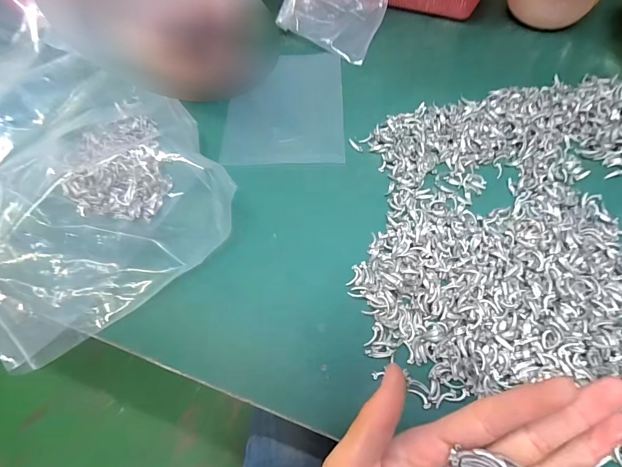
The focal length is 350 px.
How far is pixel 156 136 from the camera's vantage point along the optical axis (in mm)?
441

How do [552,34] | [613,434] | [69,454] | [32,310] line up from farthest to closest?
[69,454]
[552,34]
[32,310]
[613,434]

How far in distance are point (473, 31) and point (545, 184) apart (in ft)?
0.953

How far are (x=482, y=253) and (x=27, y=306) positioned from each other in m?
0.449

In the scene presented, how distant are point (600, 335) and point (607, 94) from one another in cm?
30.6

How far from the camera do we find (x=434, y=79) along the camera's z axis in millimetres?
485

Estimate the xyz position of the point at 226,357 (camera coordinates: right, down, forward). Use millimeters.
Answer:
(-84, 124, 354)

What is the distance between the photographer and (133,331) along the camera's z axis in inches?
13.35

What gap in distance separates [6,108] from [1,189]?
0.422ft

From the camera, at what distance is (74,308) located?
347 millimetres

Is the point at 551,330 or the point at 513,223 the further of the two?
the point at 513,223

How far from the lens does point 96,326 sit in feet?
1.119

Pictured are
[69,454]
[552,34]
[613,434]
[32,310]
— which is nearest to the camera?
[613,434]

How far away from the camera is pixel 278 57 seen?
0.519 m

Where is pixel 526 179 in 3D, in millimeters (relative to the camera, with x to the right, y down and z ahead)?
(239, -59, 394)

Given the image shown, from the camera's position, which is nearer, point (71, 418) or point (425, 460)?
point (425, 460)

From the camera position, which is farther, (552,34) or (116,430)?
(116,430)

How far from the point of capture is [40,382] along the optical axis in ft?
3.877

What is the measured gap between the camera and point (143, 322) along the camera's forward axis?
34.0 cm

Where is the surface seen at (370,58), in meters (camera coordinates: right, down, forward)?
(0.084, -0.250, 0.507)

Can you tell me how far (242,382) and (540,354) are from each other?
0.885 ft

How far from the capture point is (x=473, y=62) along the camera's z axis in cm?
50.4

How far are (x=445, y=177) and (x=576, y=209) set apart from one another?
134 mm
